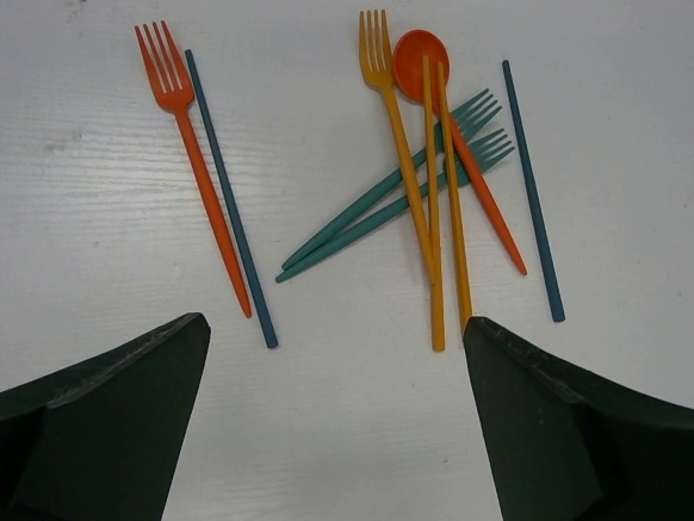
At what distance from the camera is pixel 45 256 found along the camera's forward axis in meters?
0.260

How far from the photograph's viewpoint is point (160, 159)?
10.89 inches

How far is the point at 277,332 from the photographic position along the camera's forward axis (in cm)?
28.1

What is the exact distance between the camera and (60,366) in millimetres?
256

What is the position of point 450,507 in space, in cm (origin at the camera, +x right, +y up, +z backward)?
(6.6, -15.9, -29.3)

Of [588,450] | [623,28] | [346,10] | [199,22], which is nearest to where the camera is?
[588,450]

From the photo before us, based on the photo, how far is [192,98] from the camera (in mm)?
280

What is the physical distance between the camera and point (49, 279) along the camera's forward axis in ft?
0.849

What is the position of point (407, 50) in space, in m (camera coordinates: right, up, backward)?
(0.039, 0.134, -0.300)

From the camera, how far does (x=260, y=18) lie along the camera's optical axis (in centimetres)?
29.6

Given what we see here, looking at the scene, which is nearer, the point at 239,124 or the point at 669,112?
the point at 239,124

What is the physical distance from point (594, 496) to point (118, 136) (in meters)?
0.287

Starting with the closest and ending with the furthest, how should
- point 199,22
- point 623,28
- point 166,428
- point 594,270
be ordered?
point 166,428
point 199,22
point 594,270
point 623,28

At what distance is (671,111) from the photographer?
35.6cm

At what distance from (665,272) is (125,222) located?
37.4 centimetres

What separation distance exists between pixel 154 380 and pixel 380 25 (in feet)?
0.923

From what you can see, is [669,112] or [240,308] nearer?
[240,308]

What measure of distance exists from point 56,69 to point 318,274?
192mm

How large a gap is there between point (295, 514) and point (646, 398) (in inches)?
9.65

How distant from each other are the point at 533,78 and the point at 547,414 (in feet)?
1.013

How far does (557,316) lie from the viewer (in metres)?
0.317

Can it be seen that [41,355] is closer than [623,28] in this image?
Yes

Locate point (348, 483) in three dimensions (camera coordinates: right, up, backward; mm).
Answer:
(1, -137, -282)
